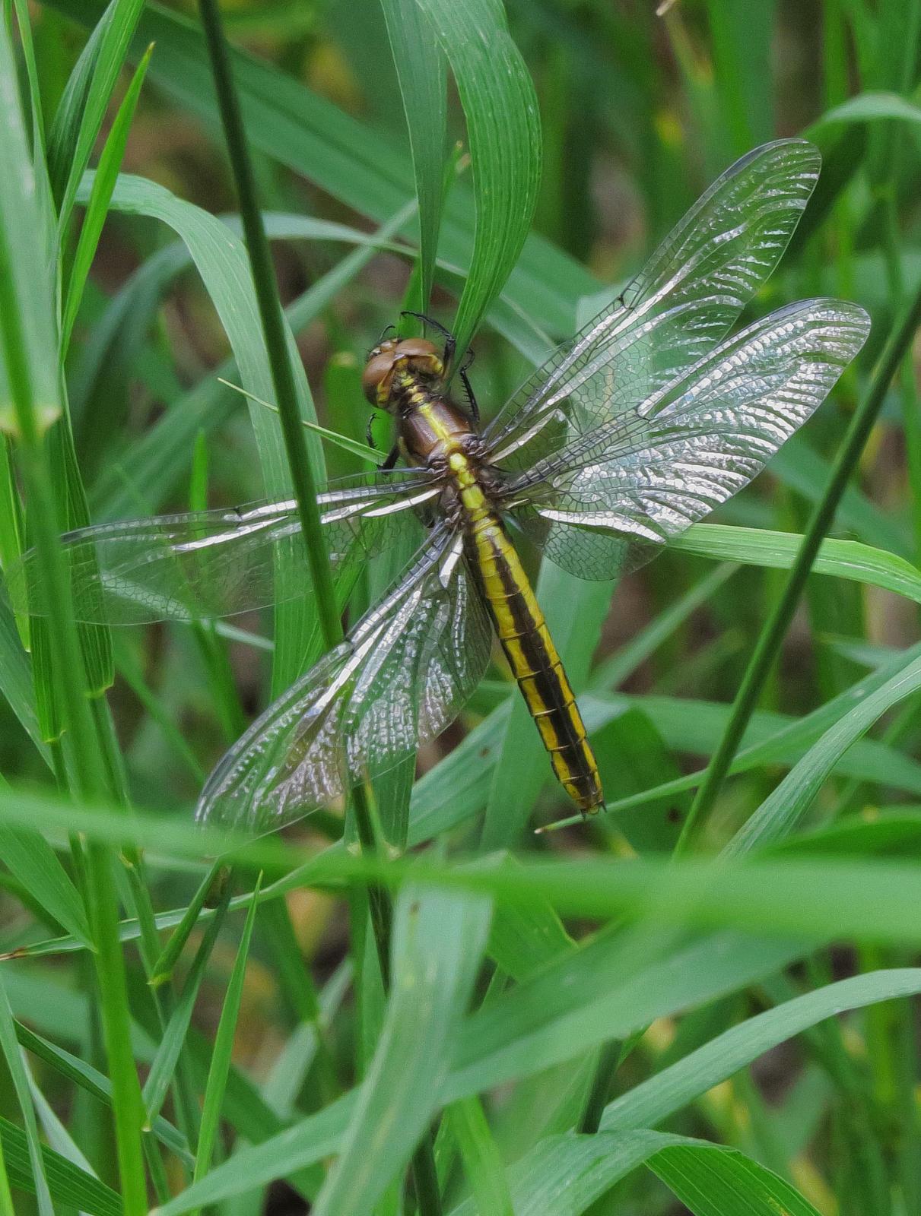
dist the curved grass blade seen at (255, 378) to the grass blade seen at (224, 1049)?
around 5.0 cm
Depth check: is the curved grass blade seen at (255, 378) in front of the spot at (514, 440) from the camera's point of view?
yes
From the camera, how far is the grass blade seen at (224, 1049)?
around 10.9 cm
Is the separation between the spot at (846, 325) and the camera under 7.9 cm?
no
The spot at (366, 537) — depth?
around 14.2 cm
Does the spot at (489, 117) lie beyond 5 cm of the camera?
yes
